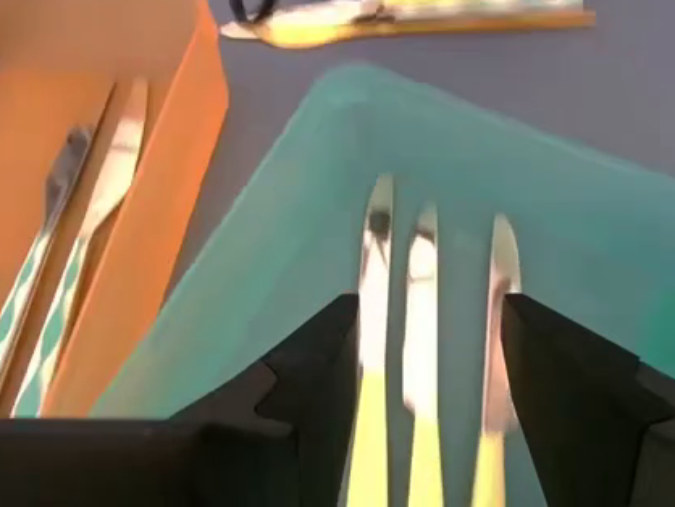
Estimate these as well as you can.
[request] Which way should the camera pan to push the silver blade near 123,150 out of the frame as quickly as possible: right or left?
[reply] Right
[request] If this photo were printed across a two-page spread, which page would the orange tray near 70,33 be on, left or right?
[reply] Left
